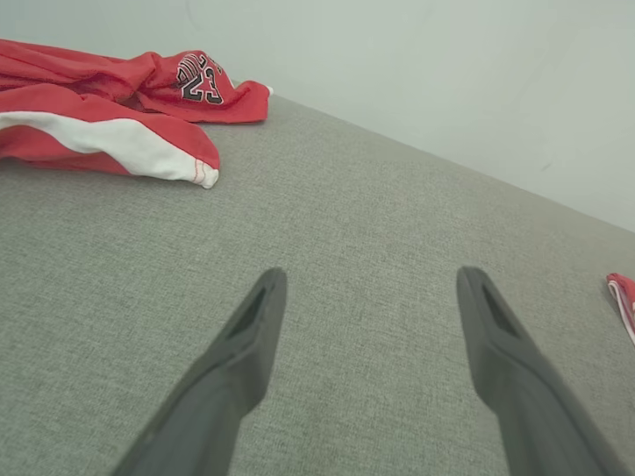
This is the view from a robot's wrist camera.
Operator: Distance to the surface at (585, 168) exceeds distance to the surface at (416, 268) by how much?
A) 75 cm
B) 35 cm
C) 52 cm
D) 24 cm
Robot: B
Operator: Which is closer to the camera if you compare the surface at (451, 117) and the surface at (429, 289)?
A) the surface at (429, 289)
B) the surface at (451, 117)
Robot: A
Operator: Depth estimate for the surface at (63, 17), please.
A) 46 cm
B) 106 cm
C) 161 cm
D) 70 cm
Robot: D
Operator: camera to the surface at (503, 95) distance pls
A) 323 cm
B) 106 cm
C) 185 cm
D) 61 cm
Robot: D
Operator: Give an estimate of the distance between the surface at (451, 117) and the surface at (416, 268).
A) 27 cm
B) 44 cm
Robot: B
Operator: Tell me the distance from the viewpoint to the surface at (32, 392).
A) 13 cm
B) 18 cm
C) 9 cm
Robot: B
